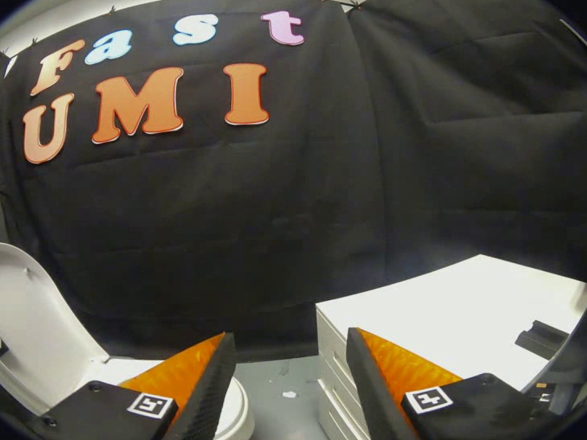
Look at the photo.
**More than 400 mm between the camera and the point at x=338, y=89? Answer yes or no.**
yes

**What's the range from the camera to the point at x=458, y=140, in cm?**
Depth: 78.9 cm.

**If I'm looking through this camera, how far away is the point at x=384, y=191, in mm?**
It's 1108 mm away.

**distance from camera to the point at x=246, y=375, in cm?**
Close to 80.6 cm.

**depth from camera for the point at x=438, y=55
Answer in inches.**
It's 30.6 in away.

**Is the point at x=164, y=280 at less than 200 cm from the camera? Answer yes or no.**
yes

